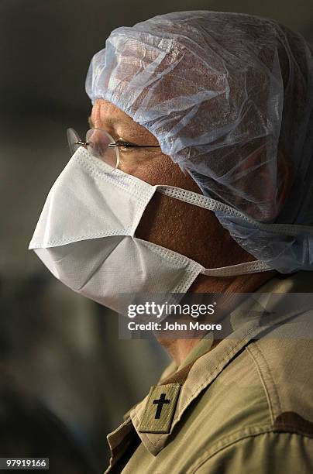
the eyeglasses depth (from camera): 0.765 m.
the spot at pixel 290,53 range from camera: 0.744 m.
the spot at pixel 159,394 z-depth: 0.746 m.
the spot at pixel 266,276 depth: 0.765 m.
